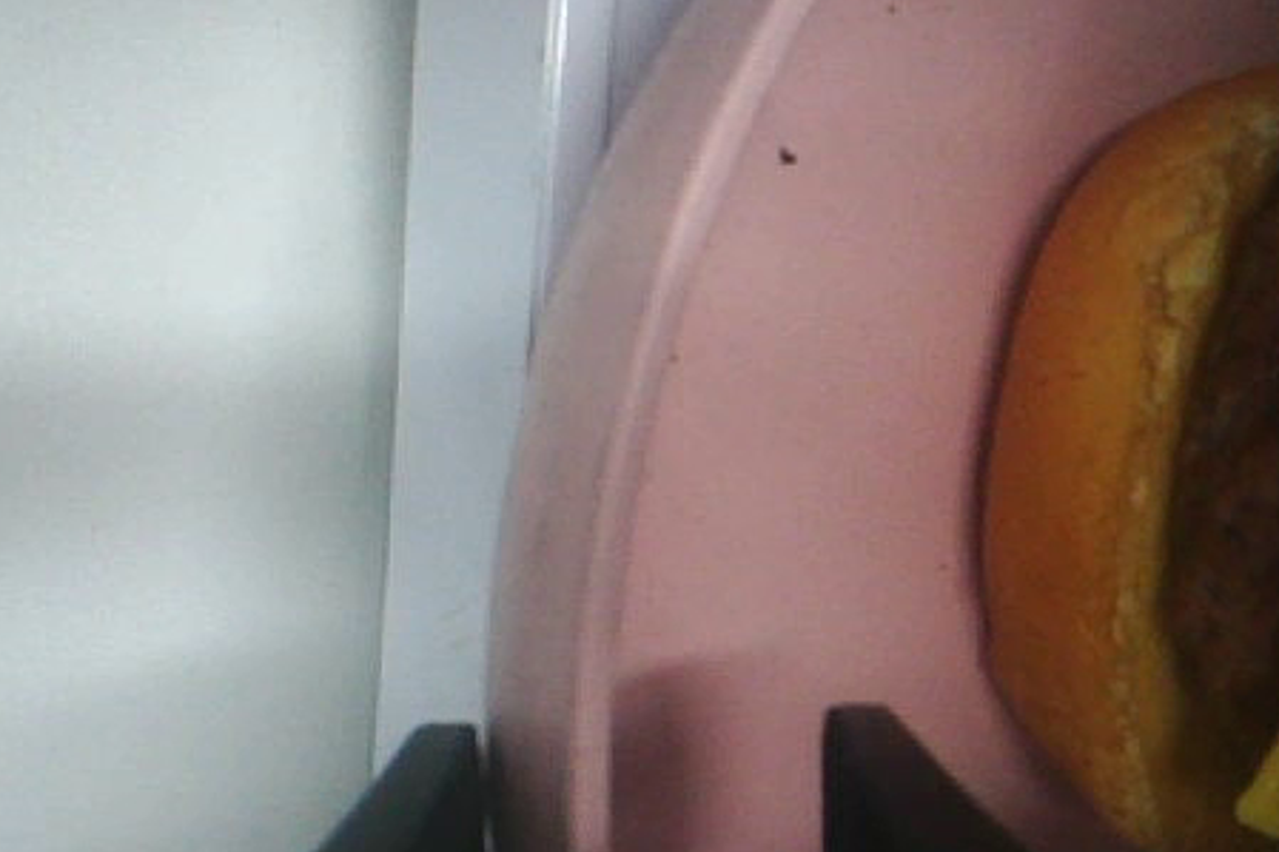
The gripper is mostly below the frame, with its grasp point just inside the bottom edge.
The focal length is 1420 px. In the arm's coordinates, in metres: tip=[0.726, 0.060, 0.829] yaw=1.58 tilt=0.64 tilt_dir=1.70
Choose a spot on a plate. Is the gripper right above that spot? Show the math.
Plate: pixel (810, 351)
Where the gripper would land: (401, 647)
Gap right in the image ~ 0.049 m
Gap up in the image ~ 0.028 m
Image right, in the arm's axes = (cos(yaw), sin(yaw)) = (cos(1.58), sin(1.58)) = (-0.009, 1.000)
Image up, in the arm's axes = (-sin(yaw), cos(yaw)) = (-1.000, -0.009)
Move = gap right * image right + gap up * image up = 0.049 * (-0.009, 1.000) + 0.028 * (-1.000, -0.009) = (-0.028, 0.049) m
New position = tip + move = (0.726, 0.060) + (-0.028, 0.049) = (0.698, 0.109) m
Distance to move = sqrt((-0.028)**2 + 0.049**2) = 0.056 m
Lined up (within 0.02 m)? 0.056 >= 0.02, so no
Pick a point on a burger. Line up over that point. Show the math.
Burger: pixel (1266, 525)
Where the gripper would land: (401, 647)
Gap right in the image ~ 0.083 m
Gap up in the image ~ 0.010 m
Image right, in the arm's axes = (cos(yaw), sin(yaw)) = (cos(1.58), sin(1.58)) = (-0.009, 1.000)
Image up, in the arm's axes = (-sin(yaw), cos(yaw)) = (-1.000, -0.009)
Move = gap right * image right + gap up * image up = 0.083 * (-0.009, 1.000) + 0.010 * (-1.000, -0.009) = (-0.011, 0.083) m
New position = tip + move = (0.726, 0.060) + (-0.011, 0.083) = (0.715, 0.143) m
Distance to move = sqrt((-0.011)**2 + 0.083**2) = 0.084 m
Already lined up (within 0.02 m)? 0.084 >= 0.02, so no
